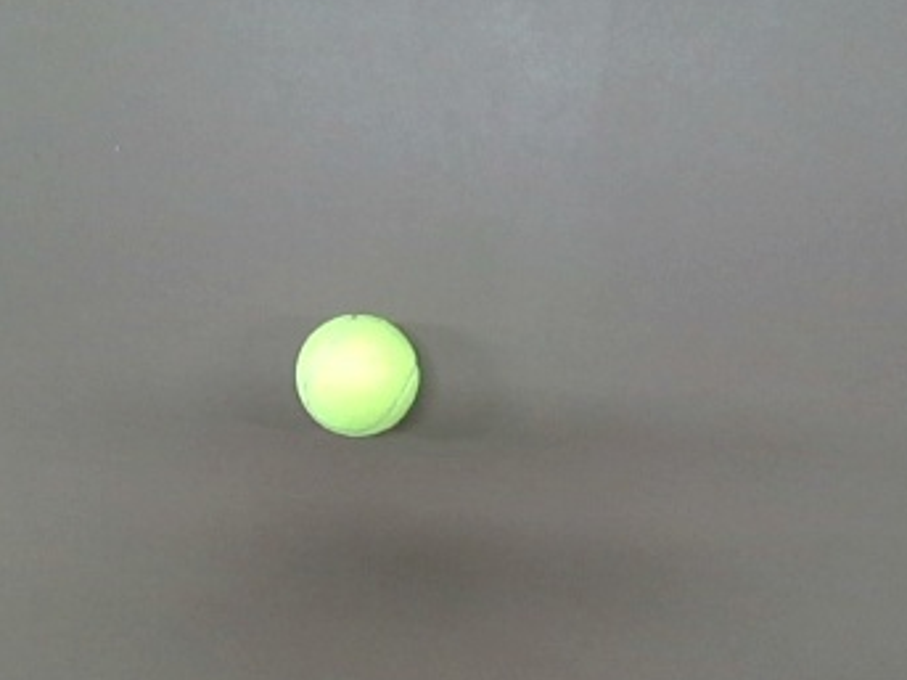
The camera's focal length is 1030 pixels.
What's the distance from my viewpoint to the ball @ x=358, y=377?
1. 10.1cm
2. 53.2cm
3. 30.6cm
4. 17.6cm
2.
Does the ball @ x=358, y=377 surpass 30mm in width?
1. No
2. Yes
2.
